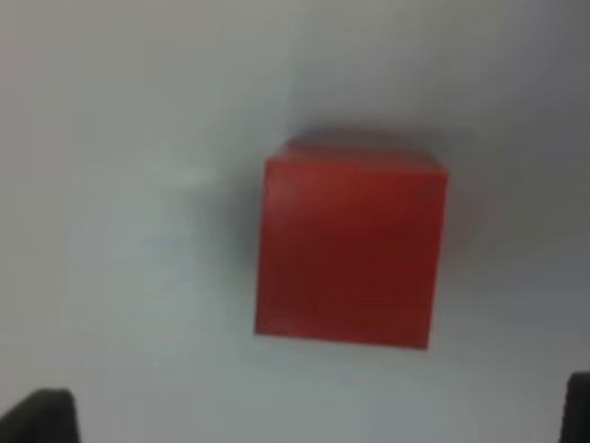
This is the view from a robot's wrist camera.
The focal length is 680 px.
- Distance, the spot at (587, 8) to the red cube at (346, 253) in metres? It may not be in the frame, in which case answer 'none'.
- ~0.084 meters
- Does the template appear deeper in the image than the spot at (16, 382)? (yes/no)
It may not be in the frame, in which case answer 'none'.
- none
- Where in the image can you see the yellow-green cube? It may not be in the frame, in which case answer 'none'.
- none
- Give the 3D distance separating the spot at (365, 138) and the spot at (323, 81). Answer in metres.
- ~0.018 meters
